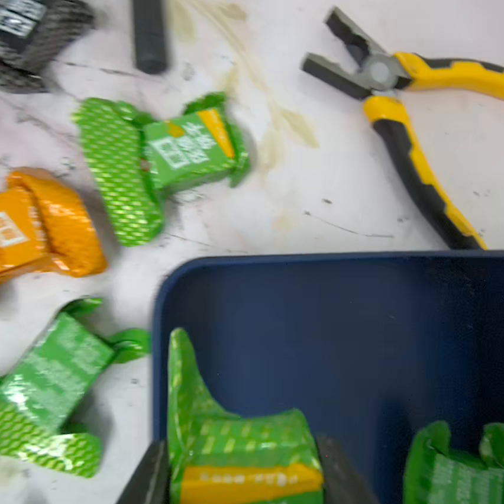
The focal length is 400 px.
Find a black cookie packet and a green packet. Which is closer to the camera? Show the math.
Black cookie packet: at (30, 18), depth ≈ 19.3 cm
Green packet: at (247, 479), depth ≈ 7.0 cm
Comparison: 7.0 < 19.3
Closer: green packet
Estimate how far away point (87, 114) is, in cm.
18.4
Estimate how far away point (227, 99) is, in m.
0.227
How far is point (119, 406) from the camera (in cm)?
19.9
